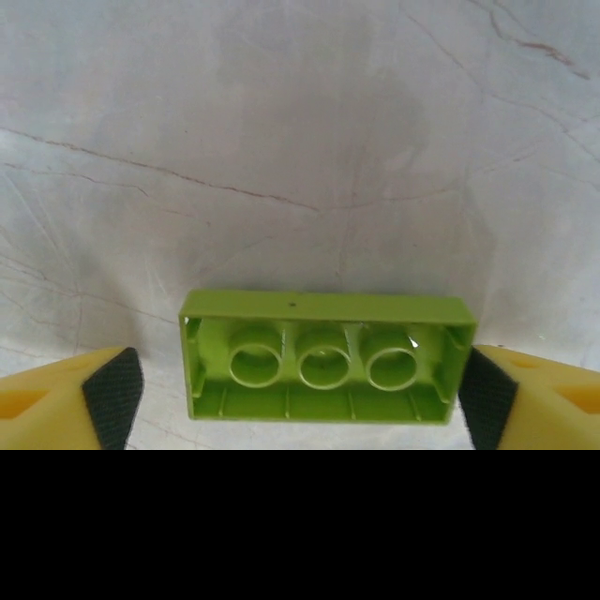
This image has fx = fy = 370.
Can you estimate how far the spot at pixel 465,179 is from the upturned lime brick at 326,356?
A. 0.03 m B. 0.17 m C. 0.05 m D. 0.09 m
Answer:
C.
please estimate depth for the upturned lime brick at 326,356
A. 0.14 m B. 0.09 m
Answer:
B.
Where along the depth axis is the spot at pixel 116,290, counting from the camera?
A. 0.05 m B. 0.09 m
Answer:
B.
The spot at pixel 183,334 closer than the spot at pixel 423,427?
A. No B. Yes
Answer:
B.
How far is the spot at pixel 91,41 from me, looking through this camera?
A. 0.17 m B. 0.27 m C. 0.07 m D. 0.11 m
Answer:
C.
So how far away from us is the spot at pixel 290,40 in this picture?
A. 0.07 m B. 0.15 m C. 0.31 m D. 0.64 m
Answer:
A.
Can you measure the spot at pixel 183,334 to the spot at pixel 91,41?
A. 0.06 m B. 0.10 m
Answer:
A.
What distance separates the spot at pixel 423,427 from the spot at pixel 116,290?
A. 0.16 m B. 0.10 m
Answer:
B.
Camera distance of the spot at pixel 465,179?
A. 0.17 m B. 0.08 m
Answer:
B.
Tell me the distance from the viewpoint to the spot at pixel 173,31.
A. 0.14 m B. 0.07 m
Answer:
B.
